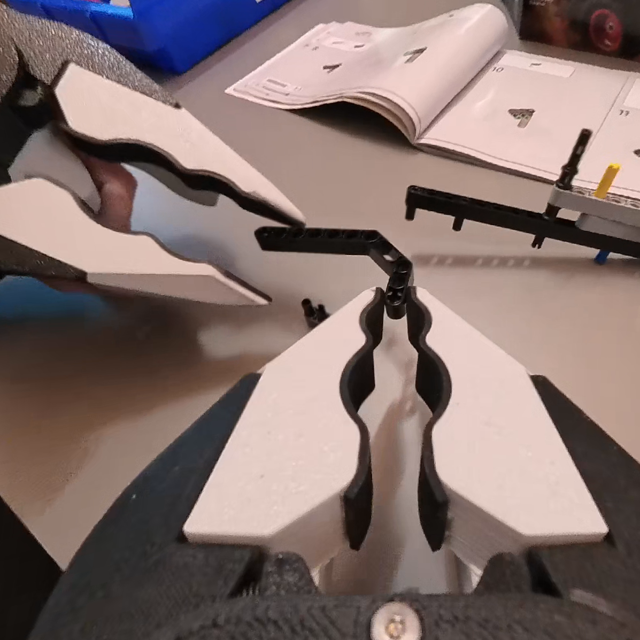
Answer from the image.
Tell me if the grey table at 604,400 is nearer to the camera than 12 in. yes
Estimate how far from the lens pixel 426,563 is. 14.3 cm
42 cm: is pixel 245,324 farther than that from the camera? no
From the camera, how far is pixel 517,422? 7.6 cm
